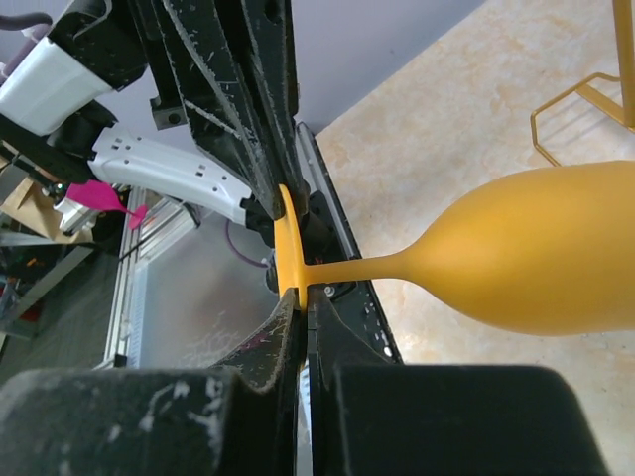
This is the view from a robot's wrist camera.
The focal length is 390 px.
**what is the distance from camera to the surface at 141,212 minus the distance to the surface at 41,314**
around -232.2 centimeters

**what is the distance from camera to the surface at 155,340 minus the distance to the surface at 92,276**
around -231.8 centimeters

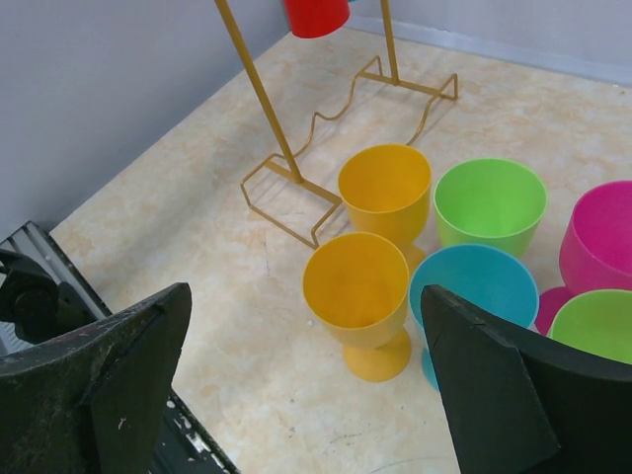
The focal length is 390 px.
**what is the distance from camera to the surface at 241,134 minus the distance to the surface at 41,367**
around 63.0 centimeters

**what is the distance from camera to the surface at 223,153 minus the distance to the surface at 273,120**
around 23.5 centimeters

